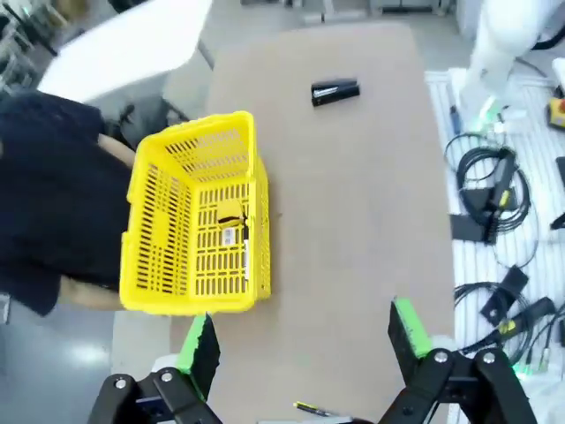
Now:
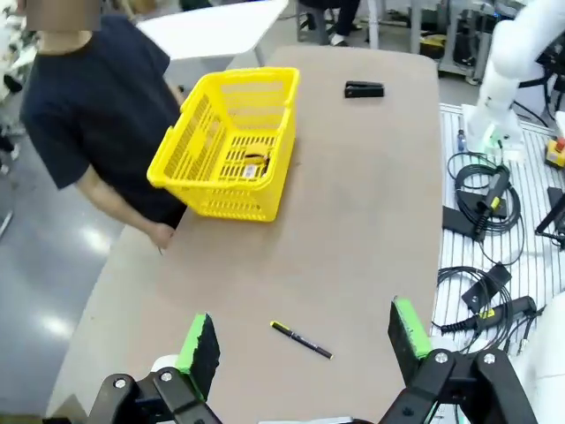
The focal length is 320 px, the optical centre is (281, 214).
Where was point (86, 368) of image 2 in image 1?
hidden
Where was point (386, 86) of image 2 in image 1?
[360, 80]
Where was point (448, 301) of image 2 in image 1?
[466, 321]
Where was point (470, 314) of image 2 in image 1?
[490, 330]
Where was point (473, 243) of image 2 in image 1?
[486, 250]
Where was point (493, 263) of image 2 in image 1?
[507, 269]
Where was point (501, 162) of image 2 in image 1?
[505, 141]
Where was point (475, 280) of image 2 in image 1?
[491, 293]
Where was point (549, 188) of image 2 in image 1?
[558, 158]
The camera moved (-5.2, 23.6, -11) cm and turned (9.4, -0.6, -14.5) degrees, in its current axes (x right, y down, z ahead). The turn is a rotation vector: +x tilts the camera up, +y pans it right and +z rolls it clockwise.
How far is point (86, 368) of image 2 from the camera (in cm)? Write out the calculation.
In image 1: hidden, so can't triangulate
Depth by eye ≈ 144.2 cm
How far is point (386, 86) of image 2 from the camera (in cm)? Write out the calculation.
In image 1: (360, 80)
Lens distortion: too large to triangulate
Depth by eye ≈ 89.4 cm
